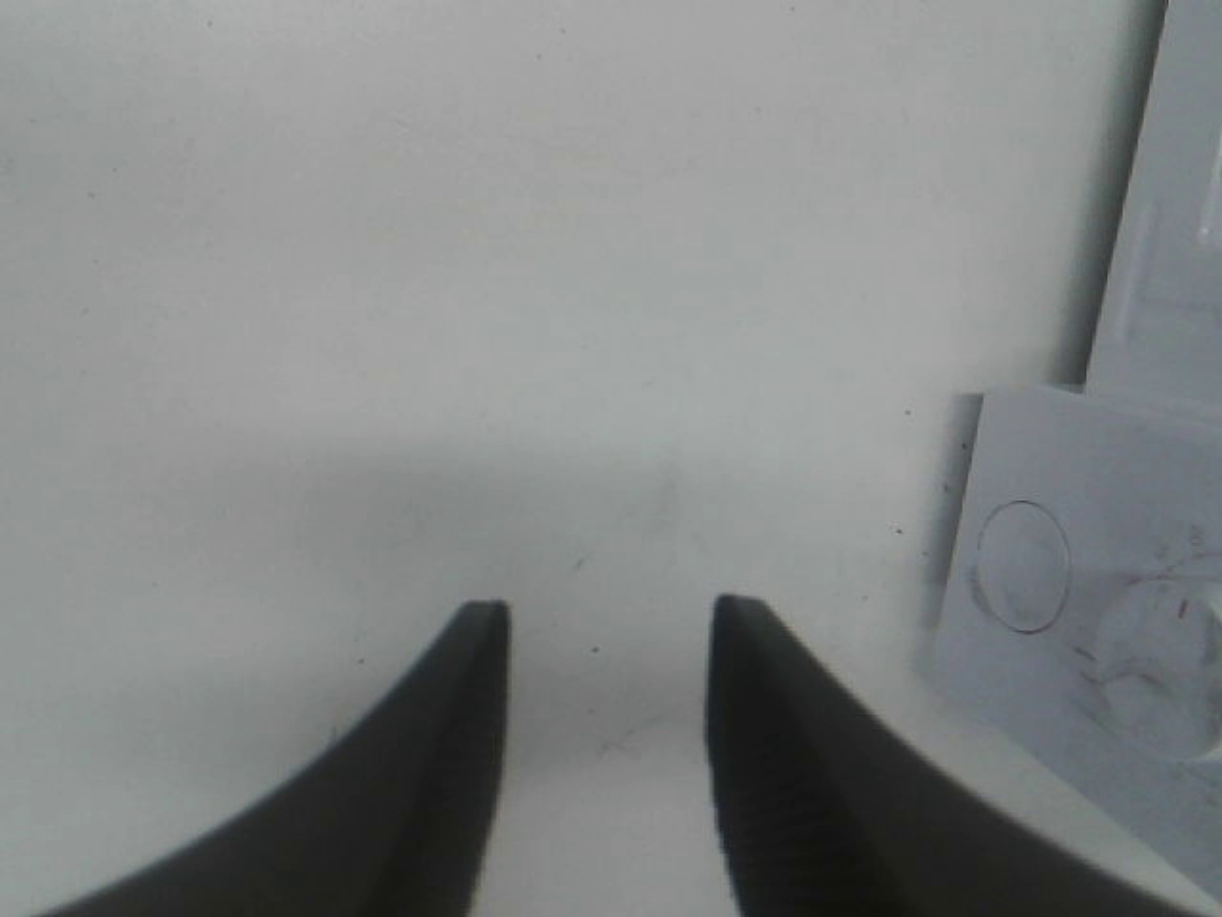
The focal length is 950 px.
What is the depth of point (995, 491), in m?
0.278
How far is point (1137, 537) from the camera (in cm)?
23.0
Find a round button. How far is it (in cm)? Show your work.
Location: (1020, 549)
Edge pixels: (1015, 629), (1031, 502)
Apparent span = sqrt((1031 - 1015)^2 + (629 - 502)^2) = 128 px
Physical span ≈ 3.5 cm
Depth = focal length * physical span / apparent span = 950 * 3.5 / 128 = 26.0 cm
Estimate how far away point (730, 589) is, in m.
0.294
